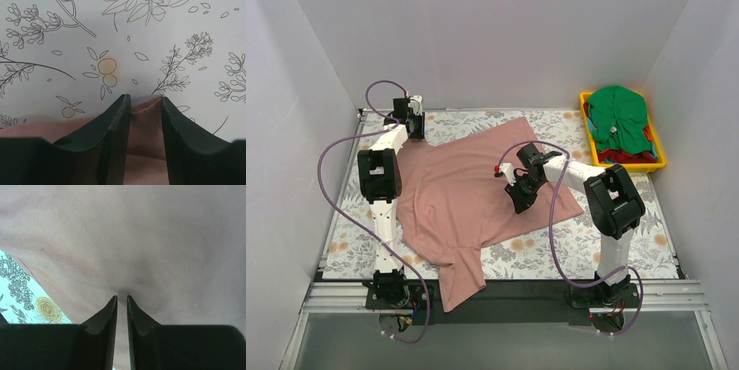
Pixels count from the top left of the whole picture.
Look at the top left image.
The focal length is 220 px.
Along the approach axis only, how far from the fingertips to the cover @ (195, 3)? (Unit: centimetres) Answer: 5.0 cm.
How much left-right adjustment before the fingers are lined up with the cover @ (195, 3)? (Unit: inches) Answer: 1.4 in right.
